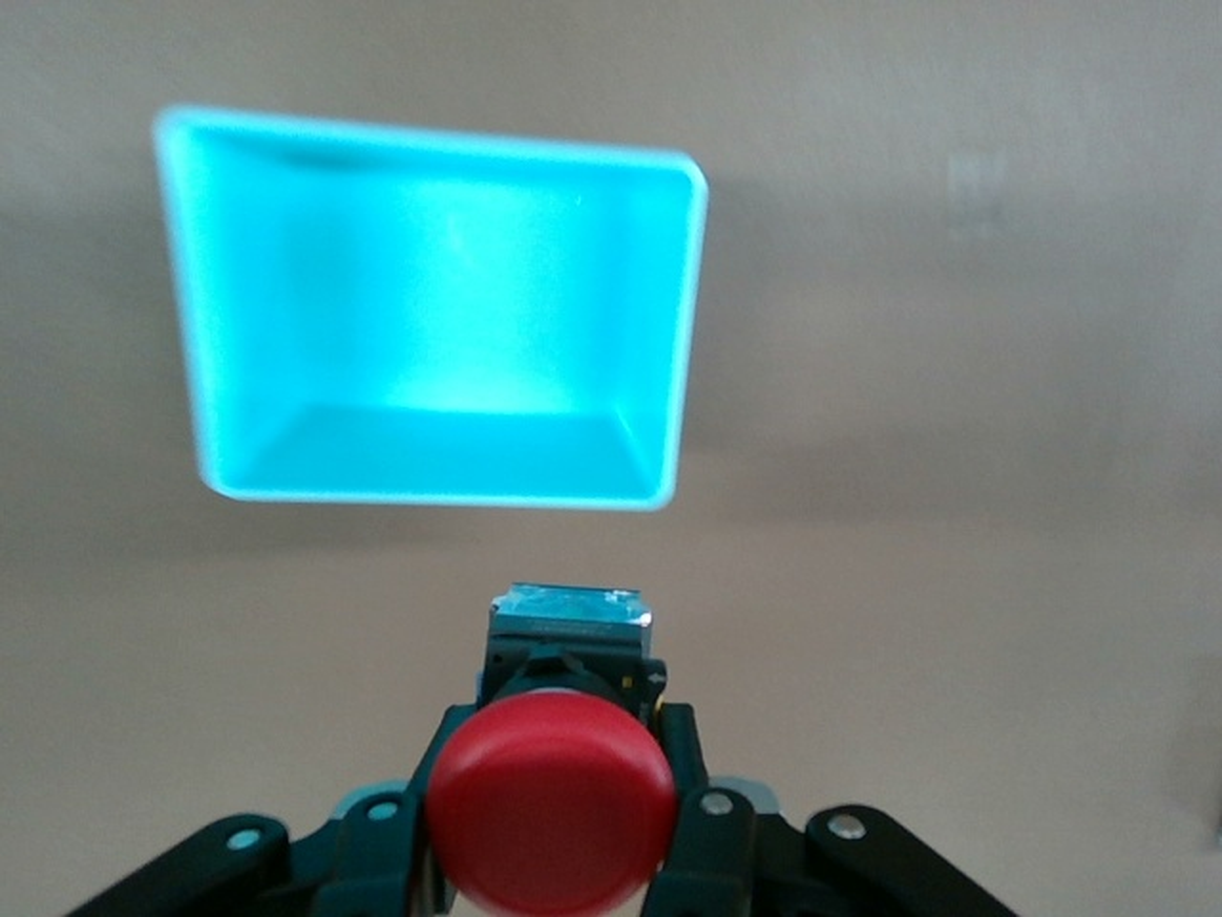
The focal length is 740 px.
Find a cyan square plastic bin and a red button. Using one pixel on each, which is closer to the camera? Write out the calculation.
Cyan square plastic bin: at (430, 316), depth ≈ 28.0 cm
Red button: at (548, 803), depth ≈ 11.3 cm
Comparison: 11.3 < 28.0
Closer: red button
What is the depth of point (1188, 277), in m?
0.314
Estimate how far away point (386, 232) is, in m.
0.267
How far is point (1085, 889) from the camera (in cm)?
45.2
